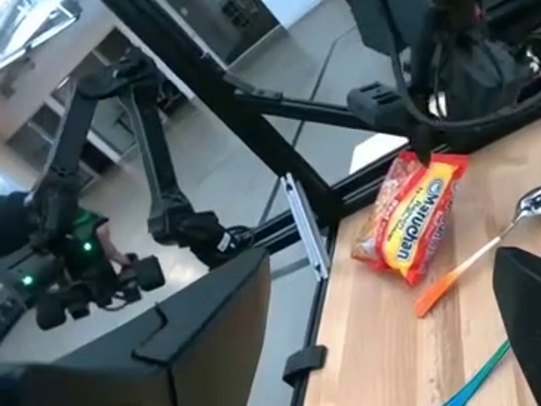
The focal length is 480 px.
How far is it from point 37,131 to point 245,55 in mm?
2345

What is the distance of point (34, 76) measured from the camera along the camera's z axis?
5228 mm

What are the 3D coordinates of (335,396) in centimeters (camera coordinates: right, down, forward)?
(6.6, 19.1, 47.6)

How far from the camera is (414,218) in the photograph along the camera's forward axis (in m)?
0.50

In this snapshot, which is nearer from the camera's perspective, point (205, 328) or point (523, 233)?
point (205, 328)

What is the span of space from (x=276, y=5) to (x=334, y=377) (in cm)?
527.0

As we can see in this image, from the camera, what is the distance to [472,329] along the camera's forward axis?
1.330 ft

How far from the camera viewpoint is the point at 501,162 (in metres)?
0.52

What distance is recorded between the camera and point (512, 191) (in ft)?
1.57

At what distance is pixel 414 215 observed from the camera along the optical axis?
0.50 m

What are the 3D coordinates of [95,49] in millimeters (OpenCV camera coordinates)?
(-1797, -1604, 5193)

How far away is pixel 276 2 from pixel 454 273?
526.6 cm

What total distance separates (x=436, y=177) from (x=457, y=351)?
188 millimetres

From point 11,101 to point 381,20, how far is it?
18.646 ft

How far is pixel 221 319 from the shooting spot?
0.251 ft

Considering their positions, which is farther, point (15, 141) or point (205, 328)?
point (15, 141)

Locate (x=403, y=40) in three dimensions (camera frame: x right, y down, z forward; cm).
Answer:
(9.9, -12.0, 33.9)

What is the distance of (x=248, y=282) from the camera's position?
8.9 centimetres

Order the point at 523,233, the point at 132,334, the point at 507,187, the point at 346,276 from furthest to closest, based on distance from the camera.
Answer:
the point at 346,276 > the point at 507,187 > the point at 523,233 > the point at 132,334

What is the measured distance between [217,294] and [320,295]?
1.785ft

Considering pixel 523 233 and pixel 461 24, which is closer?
pixel 461 24

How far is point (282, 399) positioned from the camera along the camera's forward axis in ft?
1.75

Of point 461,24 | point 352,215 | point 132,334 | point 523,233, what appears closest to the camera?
point 132,334
